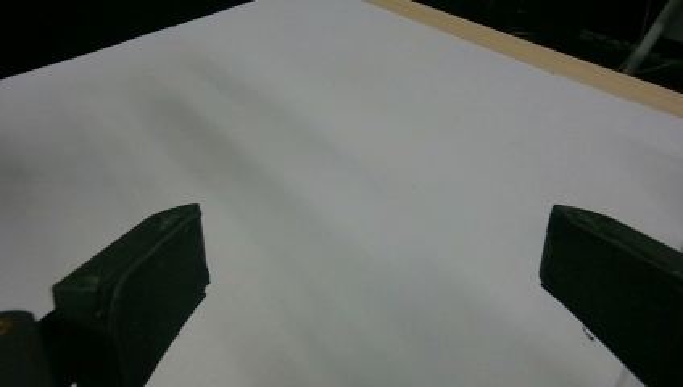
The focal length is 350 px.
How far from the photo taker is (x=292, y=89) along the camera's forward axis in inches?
14.21

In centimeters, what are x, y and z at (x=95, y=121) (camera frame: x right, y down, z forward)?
(-23.3, -6.8, 33.0)

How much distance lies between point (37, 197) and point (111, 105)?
12.0cm

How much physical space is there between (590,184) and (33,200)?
0.428 metres

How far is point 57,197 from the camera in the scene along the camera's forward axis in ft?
0.880

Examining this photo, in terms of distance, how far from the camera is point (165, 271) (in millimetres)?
68

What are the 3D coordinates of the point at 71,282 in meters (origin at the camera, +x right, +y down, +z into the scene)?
(-0.042, 0.014, 0.054)

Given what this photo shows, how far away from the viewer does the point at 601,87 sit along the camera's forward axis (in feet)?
1.284

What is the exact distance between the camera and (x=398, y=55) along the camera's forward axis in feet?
1.329

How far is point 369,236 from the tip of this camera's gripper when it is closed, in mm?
130

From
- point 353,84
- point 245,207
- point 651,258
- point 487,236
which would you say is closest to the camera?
point 651,258

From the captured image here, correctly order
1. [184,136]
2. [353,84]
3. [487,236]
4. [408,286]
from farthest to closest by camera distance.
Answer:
[353,84] → [184,136] → [487,236] → [408,286]

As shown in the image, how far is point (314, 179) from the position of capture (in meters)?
0.276

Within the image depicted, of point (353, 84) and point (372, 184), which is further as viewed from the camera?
point (353, 84)

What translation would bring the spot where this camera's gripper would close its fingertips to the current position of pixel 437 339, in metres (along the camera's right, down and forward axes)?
(0.045, 0.075, 0.081)

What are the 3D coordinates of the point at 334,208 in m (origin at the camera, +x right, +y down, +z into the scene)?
(-0.005, 0.012, 0.256)

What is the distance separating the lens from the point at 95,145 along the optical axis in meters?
0.307

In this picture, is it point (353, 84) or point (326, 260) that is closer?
point (326, 260)

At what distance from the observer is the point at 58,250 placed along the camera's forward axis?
0.775ft

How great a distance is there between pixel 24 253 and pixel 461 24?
549mm

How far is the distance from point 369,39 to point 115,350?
1.445ft

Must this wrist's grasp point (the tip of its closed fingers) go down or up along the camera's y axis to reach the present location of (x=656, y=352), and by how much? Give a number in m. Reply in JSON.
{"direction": "down", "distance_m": 0.023}

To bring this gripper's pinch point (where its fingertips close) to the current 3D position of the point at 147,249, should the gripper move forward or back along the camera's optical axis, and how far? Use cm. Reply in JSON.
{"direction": "back", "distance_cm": 4.8}

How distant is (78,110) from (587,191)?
1.506 ft

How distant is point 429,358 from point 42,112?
410mm

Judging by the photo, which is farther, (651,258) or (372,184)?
(372,184)

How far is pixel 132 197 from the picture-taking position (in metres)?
0.267
